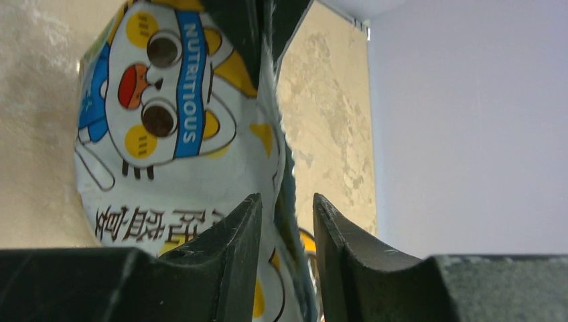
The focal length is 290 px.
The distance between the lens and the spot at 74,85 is 318 millimetres.
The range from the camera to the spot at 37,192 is 290 millimetres.
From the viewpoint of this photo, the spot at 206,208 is 174 millimetres away.
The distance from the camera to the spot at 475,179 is 618 millimetres.
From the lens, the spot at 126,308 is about 34 millimetres away.
